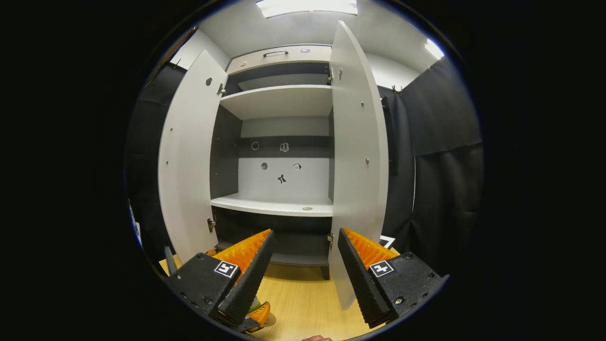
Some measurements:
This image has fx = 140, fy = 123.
What's the distance from my viewpoint to the point at (x=200, y=211)? 41.1 cm
What's the distance from my viewpoint to the point at (x=295, y=152)? 72.4 cm
What's the distance from my viewpoint to the point at (x=225, y=212)? 59.4 cm
What's the distance from my viewpoint to the point at (x=314, y=183)? 73.2 cm
